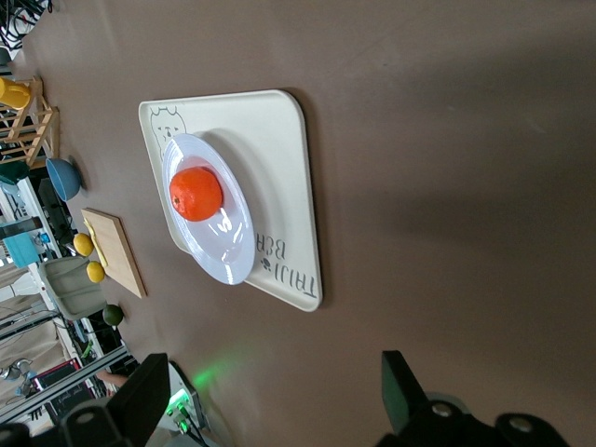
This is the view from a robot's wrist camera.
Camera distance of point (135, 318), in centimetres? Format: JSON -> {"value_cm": 123.4}
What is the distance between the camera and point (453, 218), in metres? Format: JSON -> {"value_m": 0.286}
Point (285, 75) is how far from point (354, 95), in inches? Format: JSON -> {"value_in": 3.4}
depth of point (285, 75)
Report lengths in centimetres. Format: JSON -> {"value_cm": 35.9}
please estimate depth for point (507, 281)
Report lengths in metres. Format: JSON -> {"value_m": 0.272}
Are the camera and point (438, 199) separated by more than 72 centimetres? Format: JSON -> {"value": false}
